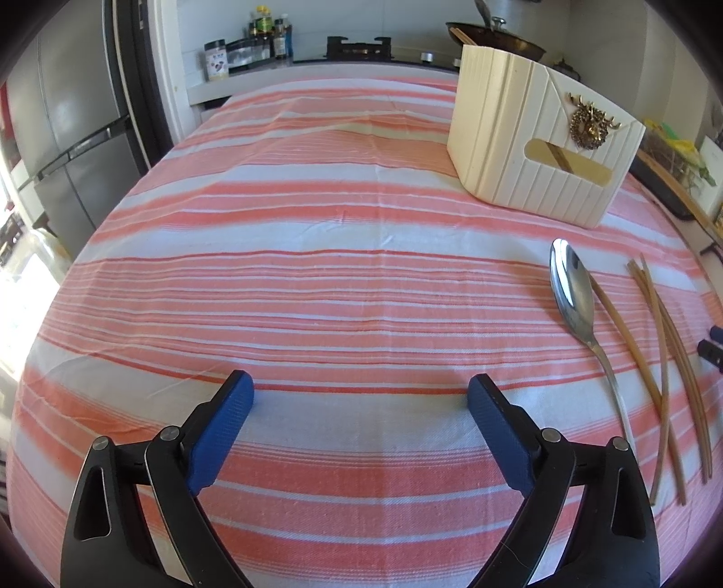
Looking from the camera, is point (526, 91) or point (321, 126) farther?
point (321, 126)

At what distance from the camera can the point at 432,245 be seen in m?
0.166

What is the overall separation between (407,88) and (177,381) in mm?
575

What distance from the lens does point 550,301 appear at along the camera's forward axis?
0.468 ft

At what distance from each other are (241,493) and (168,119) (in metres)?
0.734

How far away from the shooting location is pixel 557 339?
12.7cm

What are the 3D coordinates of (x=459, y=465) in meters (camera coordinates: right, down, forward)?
(0.041, 0.067, 0.093)

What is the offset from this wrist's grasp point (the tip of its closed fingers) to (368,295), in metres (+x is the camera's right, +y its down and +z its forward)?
(0.005, -0.037, 0.012)

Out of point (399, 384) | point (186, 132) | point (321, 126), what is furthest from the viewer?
point (186, 132)

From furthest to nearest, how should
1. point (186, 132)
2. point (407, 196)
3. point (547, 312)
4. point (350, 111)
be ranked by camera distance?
point (186, 132)
point (350, 111)
point (407, 196)
point (547, 312)

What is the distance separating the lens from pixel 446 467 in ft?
0.303

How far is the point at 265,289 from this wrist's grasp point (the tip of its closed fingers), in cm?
6.5

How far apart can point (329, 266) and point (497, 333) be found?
0.320ft

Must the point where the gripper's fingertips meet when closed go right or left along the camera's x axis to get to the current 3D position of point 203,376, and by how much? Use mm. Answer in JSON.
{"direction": "left", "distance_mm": 73}

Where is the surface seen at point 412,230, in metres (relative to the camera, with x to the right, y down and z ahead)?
(0.034, -0.044, 0.173)

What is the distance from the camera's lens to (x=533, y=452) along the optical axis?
0.188 feet

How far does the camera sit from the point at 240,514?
0.078m

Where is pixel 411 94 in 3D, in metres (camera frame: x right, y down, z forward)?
(0.098, -0.382, 0.411)

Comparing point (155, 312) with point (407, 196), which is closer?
point (155, 312)

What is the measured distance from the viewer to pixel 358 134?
27.0cm

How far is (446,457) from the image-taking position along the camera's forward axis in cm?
9.5

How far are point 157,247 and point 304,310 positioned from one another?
0.439ft

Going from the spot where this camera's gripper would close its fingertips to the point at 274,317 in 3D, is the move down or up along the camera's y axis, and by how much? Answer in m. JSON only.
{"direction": "up", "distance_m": 0.026}

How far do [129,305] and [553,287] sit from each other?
263 millimetres

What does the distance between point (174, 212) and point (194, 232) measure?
0.148 feet

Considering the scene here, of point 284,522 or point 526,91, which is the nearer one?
point 284,522

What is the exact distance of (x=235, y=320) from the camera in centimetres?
13.1
